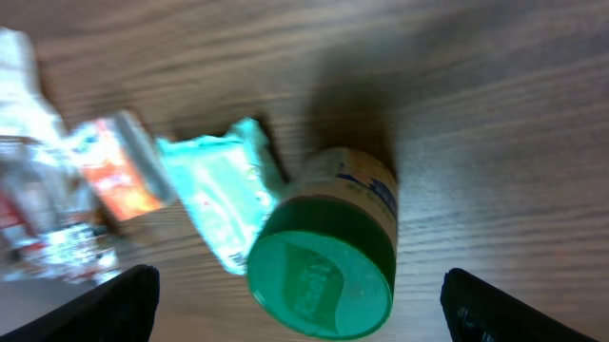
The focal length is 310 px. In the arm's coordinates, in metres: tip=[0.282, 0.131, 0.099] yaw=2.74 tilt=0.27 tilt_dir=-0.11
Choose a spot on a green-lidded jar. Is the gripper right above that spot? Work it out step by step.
Green-lidded jar: at (322, 256)
Where the gripper would land: (324, 215)
Gap right in the image ≈ 0.001 m
Gap up in the image ≈ -0.013 m
Image right, in the arm's axes = (cos(yaw), sin(yaw)) = (cos(2.74), sin(2.74)) = (-0.920, 0.391)
Image up, in the arm's axes = (-sin(yaw), cos(yaw)) = (-0.391, -0.920)
Move = gap right × image right + gap up × image up = 0.001 × (-0.920, 0.391) + (-0.013) × (-0.391, -0.920) = (0.004, 0.012) m
Target = tip + move = (0.282, 0.131) + (0.004, 0.012) = (0.286, 0.143) m
Distance to move = √(0.004² + 0.012²) = 0.013 m
Lined up (within 0.02 m)? 0.013 < 0.02, so yes
